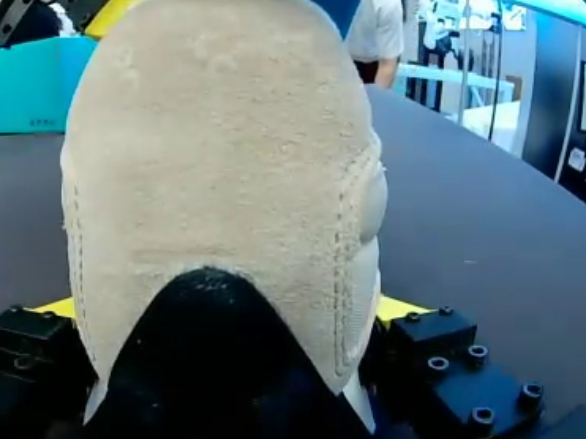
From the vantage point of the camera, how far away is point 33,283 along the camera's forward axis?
0.452ft

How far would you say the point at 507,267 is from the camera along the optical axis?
186mm

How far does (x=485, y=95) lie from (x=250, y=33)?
2965mm

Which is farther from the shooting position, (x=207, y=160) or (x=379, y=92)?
(x=379, y=92)

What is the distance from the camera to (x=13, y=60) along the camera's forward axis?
0.310 meters

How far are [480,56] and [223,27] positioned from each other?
400.0 centimetres

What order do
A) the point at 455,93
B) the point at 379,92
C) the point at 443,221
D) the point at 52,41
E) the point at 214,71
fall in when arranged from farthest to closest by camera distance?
the point at 455,93 > the point at 379,92 > the point at 52,41 > the point at 443,221 > the point at 214,71

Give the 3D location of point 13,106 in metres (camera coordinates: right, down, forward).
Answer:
(-0.410, -0.154, 0.345)

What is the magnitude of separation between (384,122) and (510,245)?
0.360 metres

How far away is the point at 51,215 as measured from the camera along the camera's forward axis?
19.7cm

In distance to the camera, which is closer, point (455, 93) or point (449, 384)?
point (449, 384)

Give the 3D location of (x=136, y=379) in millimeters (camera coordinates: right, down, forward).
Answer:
(-26, 30, 51)

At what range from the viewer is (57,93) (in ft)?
1.145

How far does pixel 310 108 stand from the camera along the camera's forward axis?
55mm

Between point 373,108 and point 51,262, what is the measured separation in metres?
0.605

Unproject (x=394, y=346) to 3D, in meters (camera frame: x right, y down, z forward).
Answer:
(0.026, 0.032, 0.077)

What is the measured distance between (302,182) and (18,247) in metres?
0.203

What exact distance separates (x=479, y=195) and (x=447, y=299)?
0.166 metres

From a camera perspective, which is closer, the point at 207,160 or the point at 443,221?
the point at 207,160

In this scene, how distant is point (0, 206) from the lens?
0.638 feet

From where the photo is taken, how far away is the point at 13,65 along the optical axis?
31.3 cm

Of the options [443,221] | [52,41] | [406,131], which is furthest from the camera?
[406,131]

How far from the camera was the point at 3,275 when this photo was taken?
5.31 inches
